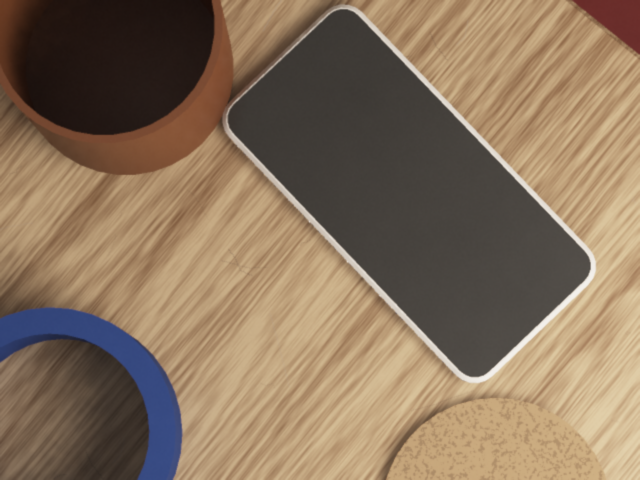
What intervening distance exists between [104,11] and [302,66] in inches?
3.28

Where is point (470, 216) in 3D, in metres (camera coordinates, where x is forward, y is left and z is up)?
(1.086, -0.060, 0.009)

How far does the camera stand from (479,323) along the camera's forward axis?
108.2 centimetres

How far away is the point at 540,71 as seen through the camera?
1.099 metres

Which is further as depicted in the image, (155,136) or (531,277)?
(531,277)

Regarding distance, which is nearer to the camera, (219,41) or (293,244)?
(219,41)

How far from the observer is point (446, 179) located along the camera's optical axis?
108.7cm

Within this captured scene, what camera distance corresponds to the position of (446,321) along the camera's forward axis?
1082 millimetres

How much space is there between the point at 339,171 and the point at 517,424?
0.123 metres

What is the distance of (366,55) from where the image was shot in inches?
42.96

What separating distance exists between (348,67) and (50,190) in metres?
0.130

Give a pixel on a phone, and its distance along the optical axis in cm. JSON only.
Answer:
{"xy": [409, 193], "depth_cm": 108.7}

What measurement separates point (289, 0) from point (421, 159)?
0.085m

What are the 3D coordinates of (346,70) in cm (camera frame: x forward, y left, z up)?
(109.1, -1.1, 6.8)

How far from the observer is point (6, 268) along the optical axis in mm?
1093

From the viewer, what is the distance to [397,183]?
3.566 ft

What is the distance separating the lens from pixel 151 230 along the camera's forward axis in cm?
109.4
